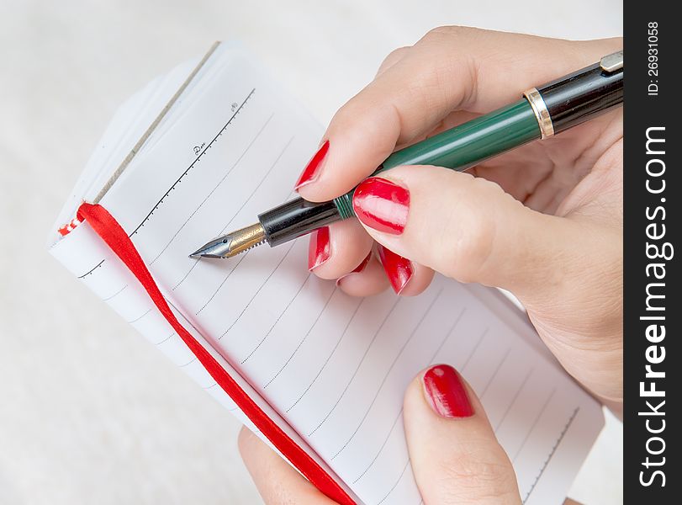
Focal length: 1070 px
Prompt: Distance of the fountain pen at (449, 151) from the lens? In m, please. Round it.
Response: 0.26 metres.

